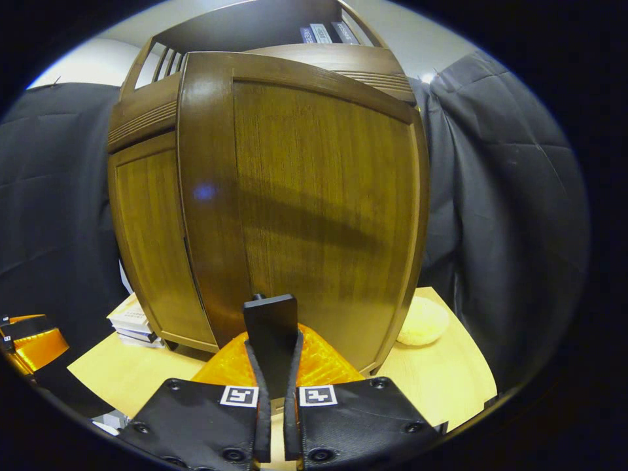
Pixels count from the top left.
(1) Is the point at x=175, y=351 less than 210 millimetres away from where the picture was taken?
Solution: No.
(2) Is the point at x=143, y=219 less than 100 millimetres away from where the picture was taken?
Solution: No.
(3) Is the point at x=386, y=351 less than 640 millimetres away from where the picture was taken?
Solution: Yes.
(4) Is the point at x=273, y=194 less than 200 millimetres away from where the picture was taken?
Solution: Yes.
(5) Is the point at x=215, y=151 less than 90 millimetres away from where the picture was taken?
Solution: No.
(6) Is the point at x=278, y=336 less than 56 millimetres away from where the picture was taken?
Solution: No.
(7) Where along the depth axis is the point at x=163, y=221, counting from the camera (mm)?
Solution: 276 millimetres.
